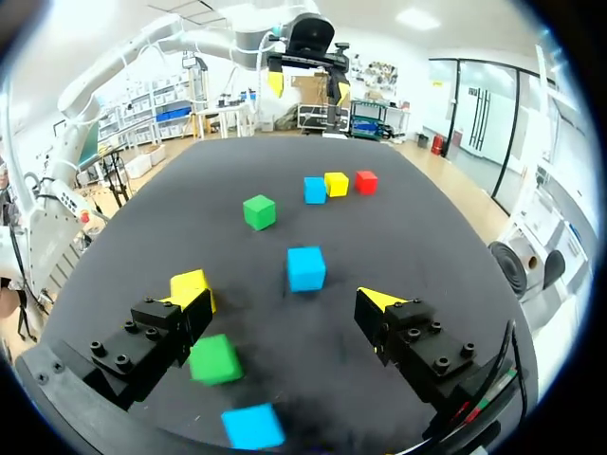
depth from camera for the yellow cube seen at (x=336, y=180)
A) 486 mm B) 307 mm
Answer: B)
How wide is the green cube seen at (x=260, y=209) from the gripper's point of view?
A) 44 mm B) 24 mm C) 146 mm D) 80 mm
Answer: A)
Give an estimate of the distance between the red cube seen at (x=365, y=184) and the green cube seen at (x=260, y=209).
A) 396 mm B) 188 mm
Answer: B)
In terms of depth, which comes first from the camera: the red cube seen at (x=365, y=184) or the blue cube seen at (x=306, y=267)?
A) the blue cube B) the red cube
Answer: A)
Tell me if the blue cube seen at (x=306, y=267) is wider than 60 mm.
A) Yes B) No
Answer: B)
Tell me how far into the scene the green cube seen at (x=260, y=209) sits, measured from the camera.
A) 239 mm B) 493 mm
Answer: A)
